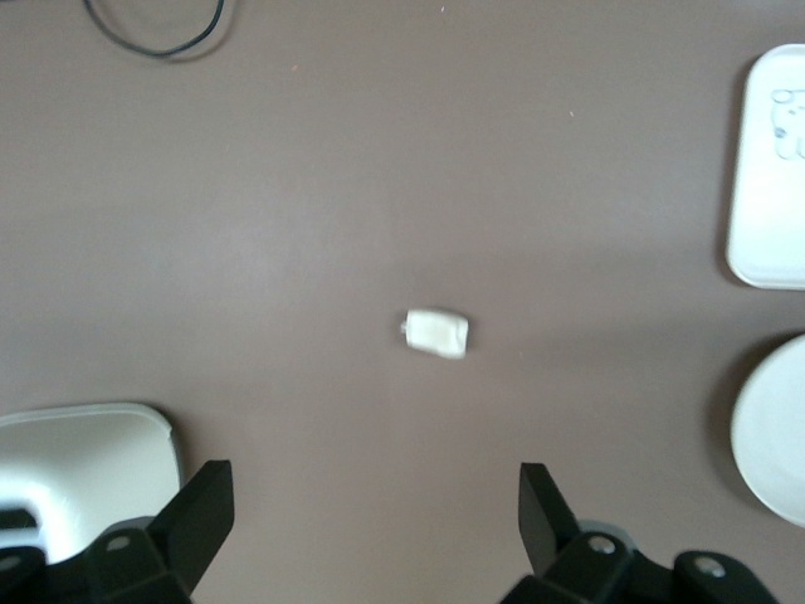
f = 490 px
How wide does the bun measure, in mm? 43 mm
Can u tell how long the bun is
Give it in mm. 66 mm
